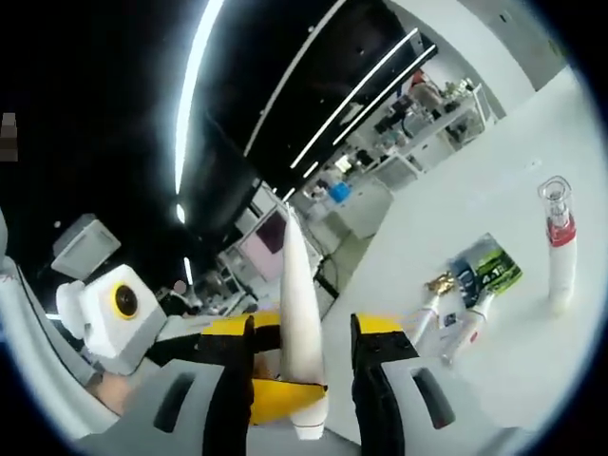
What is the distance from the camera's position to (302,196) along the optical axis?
5.402 meters

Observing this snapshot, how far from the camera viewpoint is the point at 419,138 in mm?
2228

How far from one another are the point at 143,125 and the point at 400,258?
2.589 metres

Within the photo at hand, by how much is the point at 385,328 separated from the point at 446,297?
1.030 feet

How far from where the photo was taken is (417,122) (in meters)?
3.238

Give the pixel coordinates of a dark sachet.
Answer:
(489, 268)

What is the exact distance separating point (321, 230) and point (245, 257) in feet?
9.948

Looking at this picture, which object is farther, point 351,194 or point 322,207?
point 322,207

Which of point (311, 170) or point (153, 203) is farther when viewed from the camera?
point (311, 170)

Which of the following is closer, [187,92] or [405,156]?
[187,92]

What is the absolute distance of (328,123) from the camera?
4661 mm

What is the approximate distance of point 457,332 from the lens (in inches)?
8.19

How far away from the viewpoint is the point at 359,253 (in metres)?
2.912

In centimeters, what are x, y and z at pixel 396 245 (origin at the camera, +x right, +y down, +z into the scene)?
(32.5, 5.8, 63.0)

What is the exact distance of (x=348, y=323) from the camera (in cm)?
48.1

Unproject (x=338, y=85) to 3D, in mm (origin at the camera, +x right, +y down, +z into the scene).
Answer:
(816, -3118, 3511)

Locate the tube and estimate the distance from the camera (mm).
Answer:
(300, 313), 102 mm

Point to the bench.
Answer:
[494, 199]

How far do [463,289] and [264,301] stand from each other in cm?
66.8

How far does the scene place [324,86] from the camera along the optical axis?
338.4 centimetres
